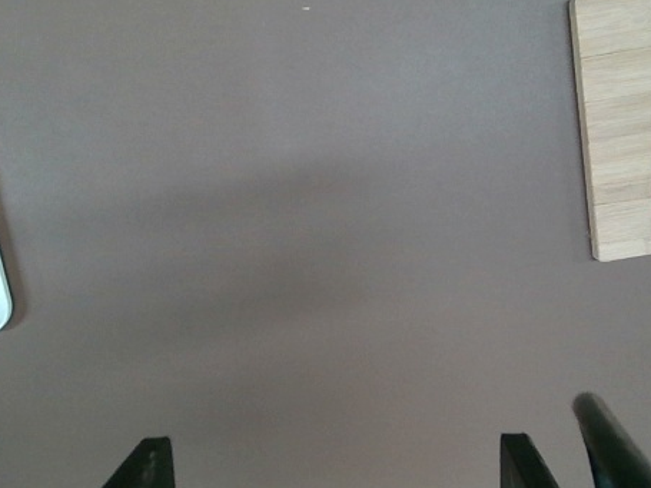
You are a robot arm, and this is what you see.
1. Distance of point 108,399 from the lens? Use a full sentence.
In camera coordinates, point 108,399 has a depth of 58.1 cm.
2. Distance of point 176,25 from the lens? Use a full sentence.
In camera coordinates, point 176,25 has a depth of 49.8 cm.
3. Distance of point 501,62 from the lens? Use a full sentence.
In camera coordinates, point 501,62 has a depth of 47.9 cm.
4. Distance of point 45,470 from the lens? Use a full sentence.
In camera coordinates, point 45,470 has a depth of 60.4 cm.
